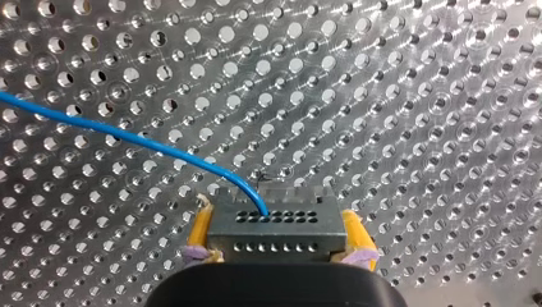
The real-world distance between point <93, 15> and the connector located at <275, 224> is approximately 17.8 centimetres.
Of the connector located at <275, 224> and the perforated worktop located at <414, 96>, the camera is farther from the perforated worktop.
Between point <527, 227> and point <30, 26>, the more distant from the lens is point <527, 227>.
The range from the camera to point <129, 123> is 24.8 centimetres.
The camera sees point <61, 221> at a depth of 27.3 centimetres.
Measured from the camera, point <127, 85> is 23.7 centimetres away.
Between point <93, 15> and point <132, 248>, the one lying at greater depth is point <132, 248>.
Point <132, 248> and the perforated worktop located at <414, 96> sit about 22.2 centimetres from each other.
